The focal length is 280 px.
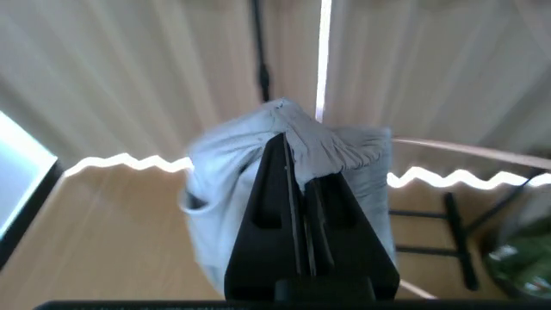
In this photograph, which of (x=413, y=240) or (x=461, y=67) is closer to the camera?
(x=461, y=67)

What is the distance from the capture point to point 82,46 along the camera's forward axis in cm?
93.5

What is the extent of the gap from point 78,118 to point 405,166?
1.496 m

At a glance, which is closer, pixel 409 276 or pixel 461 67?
pixel 461 67

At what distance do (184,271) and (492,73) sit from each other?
1.334 meters

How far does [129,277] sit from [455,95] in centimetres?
143.7

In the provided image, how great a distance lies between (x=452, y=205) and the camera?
1.242 meters

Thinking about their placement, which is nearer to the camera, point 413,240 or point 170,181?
point 413,240

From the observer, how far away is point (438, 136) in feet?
3.577

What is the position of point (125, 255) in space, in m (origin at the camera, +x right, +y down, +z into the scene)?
(-0.676, 0.448, 1.262)

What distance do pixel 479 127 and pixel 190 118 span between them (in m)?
1.129

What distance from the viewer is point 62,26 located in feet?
2.892

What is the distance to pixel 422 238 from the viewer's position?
3.906 feet

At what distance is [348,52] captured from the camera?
0.855m

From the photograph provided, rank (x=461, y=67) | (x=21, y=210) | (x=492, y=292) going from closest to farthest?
(x=461, y=67) → (x=492, y=292) → (x=21, y=210)

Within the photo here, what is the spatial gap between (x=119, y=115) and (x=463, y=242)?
1.543m

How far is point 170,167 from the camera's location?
1514mm

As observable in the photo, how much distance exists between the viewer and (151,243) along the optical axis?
128.9cm

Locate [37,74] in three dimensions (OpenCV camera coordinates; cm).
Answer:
(-92.1, -31.7, 107.9)

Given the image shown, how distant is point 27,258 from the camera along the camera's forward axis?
1270mm

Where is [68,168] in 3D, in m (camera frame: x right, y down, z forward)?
(-1.165, 0.069, 1.573)

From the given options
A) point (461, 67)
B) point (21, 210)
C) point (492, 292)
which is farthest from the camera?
point (21, 210)

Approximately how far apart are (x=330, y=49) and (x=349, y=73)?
4.47 inches
